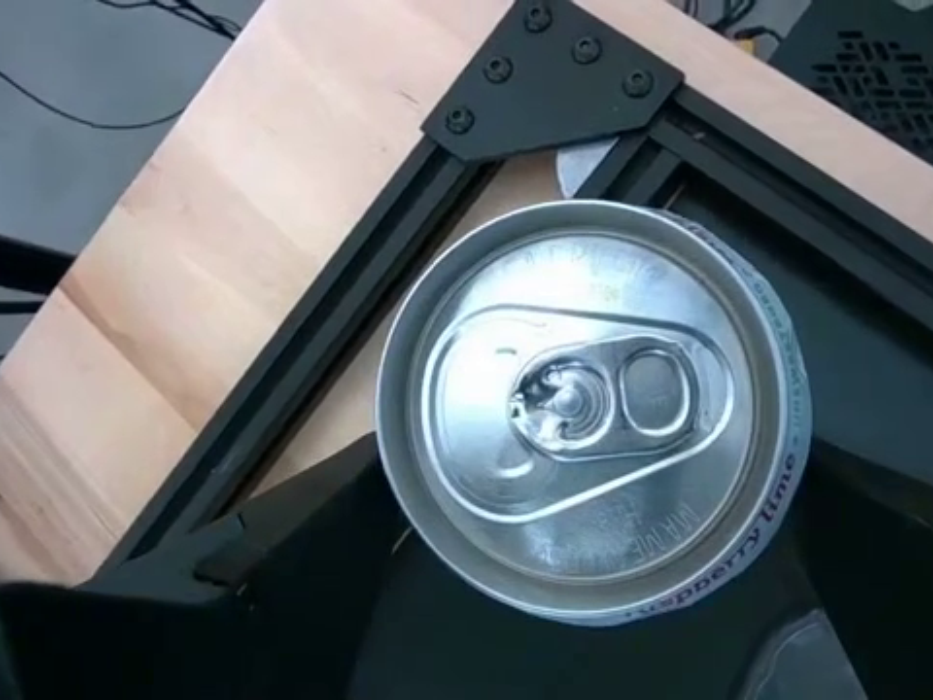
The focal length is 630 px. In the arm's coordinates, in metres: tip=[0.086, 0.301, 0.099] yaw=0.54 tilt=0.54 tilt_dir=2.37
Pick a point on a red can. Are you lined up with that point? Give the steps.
Red can: pixel (589, 413)
Going straight down, the gripper lands at: (591, 466)
Gap right in the picture ~ 0.002 m
Gap up in the picture ~ 0.008 m
Picture right, in the arm's axes = (cos(yaw), sin(yaw)) = (cos(0.54), sin(0.54)) = (0.858, 0.514)
Picture up, in the arm's axes = (-sin(yaw), cos(yaw)) = (-0.514, 0.858)
Move = gap right * picture right + gap up * picture up = 0.002 * (0.858, 0.514) + 0.008 * (-0.514, 0.858) = (-0.002, 0.008) m
New position = tip + move = (0.086, 0.301) + (-0.002, 0.008) = (0.084, 0.309) m
Length of the move = sqrt((-0.002)**2 + 0.008**2) = 0.008 m
Lined up (within 0.02 m)? 0.008 < 0.02, so yes
